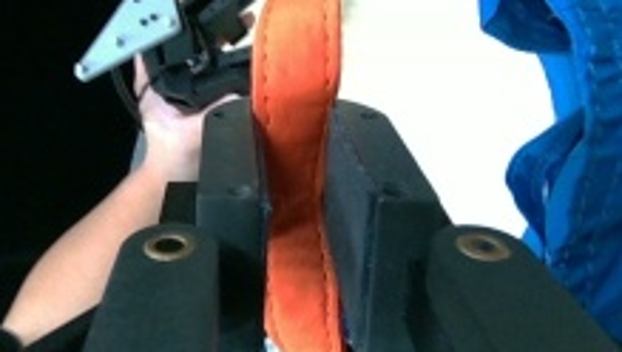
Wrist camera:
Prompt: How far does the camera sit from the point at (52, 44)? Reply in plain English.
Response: The photo places the point at (52, 44) at a depth of 48.4 inches.

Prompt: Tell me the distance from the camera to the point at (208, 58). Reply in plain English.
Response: The camera is separated from the point at (208, 58) by 16.0 inches.

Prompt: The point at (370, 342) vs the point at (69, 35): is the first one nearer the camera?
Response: Yes

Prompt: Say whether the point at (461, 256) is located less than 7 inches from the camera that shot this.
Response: Yes

